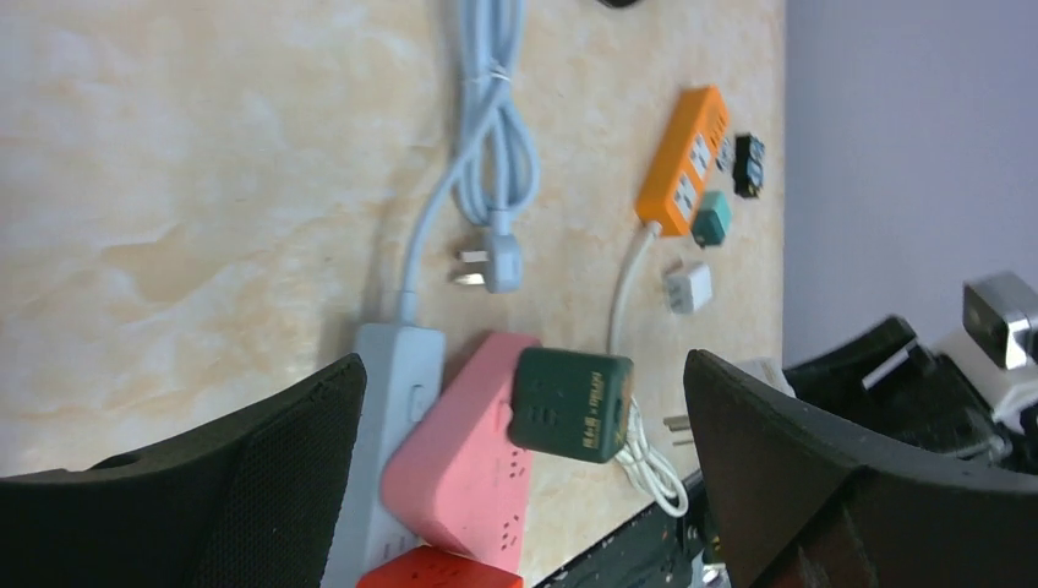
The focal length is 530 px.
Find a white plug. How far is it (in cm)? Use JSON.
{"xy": [689, 288], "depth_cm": 50.0}
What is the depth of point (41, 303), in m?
0.18
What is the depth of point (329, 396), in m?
0.12
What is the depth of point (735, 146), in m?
0.63
